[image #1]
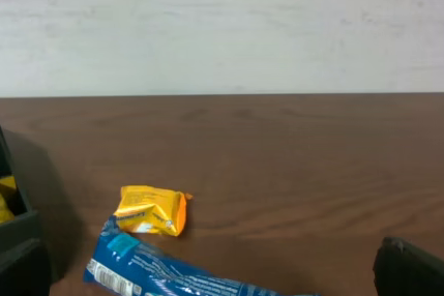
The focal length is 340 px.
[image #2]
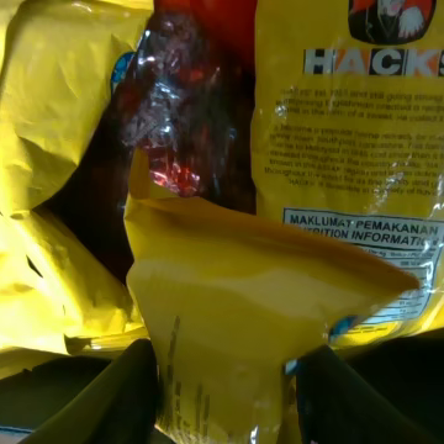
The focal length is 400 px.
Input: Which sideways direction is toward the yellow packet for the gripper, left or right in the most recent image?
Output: right
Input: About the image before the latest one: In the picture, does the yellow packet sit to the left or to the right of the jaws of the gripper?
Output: left
